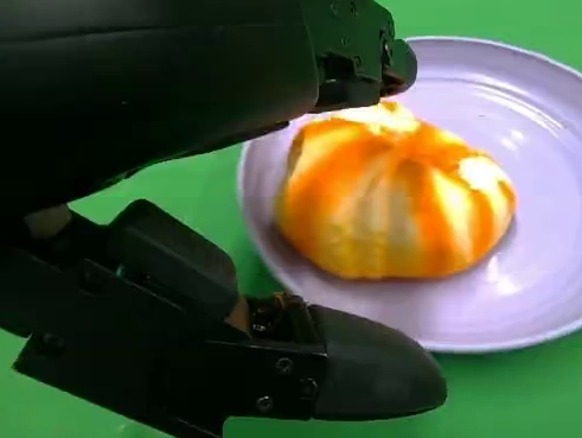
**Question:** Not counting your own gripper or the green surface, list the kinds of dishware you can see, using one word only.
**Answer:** Plate

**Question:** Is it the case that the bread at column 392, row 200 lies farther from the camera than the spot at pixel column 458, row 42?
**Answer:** Nope

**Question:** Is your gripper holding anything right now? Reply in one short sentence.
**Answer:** No, my gripper's fingers are open and aren't holding anything.

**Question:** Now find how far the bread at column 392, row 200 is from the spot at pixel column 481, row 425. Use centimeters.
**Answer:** About 9.4 cm

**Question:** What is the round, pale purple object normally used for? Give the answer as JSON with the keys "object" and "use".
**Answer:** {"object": "plate", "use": "serving or holding food"}

